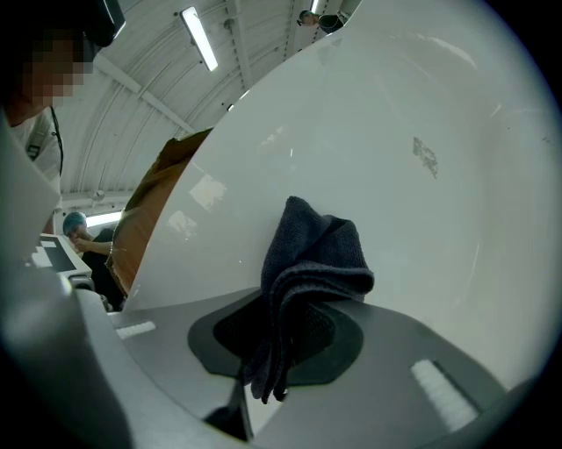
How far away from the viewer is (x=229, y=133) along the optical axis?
11.9cm

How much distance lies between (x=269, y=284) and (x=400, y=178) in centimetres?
19.7

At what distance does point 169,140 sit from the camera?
6.25 inches

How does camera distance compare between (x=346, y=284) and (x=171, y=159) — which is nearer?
(x=346, y=284)

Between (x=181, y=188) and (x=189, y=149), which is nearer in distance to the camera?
(x=181, y=188)

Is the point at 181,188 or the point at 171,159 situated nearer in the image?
the point at 181,188

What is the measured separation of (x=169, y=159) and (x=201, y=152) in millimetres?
142

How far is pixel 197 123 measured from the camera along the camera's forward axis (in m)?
2.31

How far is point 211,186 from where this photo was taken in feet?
0.41

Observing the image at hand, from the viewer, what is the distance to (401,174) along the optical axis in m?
0.13

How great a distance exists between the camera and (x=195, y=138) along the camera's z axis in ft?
0.57

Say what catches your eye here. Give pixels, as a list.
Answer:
- folded cloth (317,253)

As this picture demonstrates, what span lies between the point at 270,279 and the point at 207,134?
8.93 inches

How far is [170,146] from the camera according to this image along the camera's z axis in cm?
16.7

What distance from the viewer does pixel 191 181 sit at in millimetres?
117

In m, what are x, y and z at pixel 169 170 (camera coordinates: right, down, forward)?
(-0.198, -0.091, 0.185)

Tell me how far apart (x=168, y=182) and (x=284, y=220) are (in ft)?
0.74

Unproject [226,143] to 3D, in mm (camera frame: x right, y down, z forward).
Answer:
(-56, -81, 120)
